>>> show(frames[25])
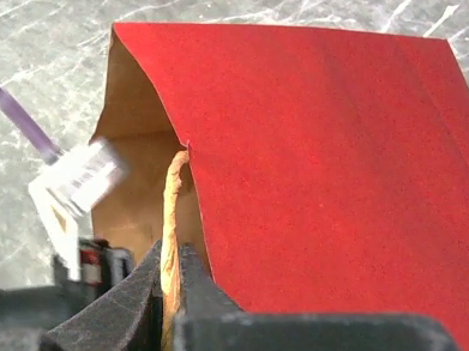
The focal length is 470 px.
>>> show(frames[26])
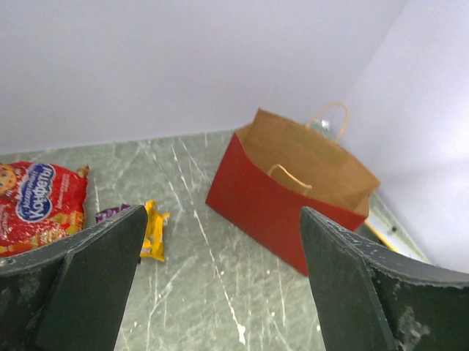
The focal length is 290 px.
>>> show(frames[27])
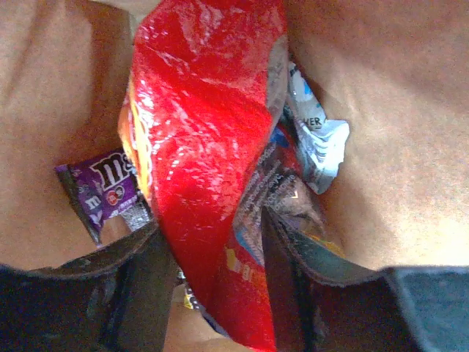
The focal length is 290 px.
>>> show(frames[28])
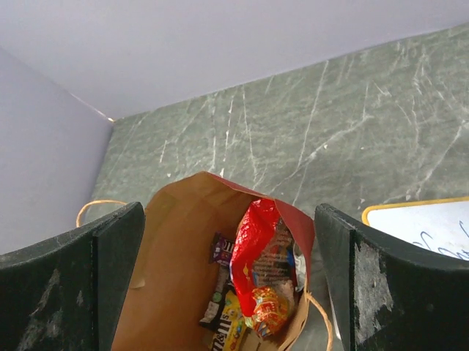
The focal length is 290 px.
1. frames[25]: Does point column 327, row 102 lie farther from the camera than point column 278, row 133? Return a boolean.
true
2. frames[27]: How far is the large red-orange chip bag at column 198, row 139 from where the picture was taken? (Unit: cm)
roughly 10.3 cm
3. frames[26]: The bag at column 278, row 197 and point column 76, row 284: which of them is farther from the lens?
the bag at column 278, row 197
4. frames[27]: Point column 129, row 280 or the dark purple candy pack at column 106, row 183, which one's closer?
point column 129, row 280
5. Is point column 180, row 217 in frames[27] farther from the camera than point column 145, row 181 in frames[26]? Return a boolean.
false
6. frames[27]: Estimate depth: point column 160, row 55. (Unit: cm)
roughly 9.9 cm
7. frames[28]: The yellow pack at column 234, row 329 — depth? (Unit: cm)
roughly 52.7 cm
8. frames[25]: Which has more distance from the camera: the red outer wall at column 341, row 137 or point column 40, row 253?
point column 40, row 253
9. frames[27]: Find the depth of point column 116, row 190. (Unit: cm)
roughly 22.7 cm
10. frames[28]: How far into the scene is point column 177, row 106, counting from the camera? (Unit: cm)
roughly 93.7 cm
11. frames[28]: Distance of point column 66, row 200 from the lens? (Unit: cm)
roughly 90.6 cm
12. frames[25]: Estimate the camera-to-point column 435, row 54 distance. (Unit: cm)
roughly 36.2 cm
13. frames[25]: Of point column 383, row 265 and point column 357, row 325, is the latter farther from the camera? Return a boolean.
false
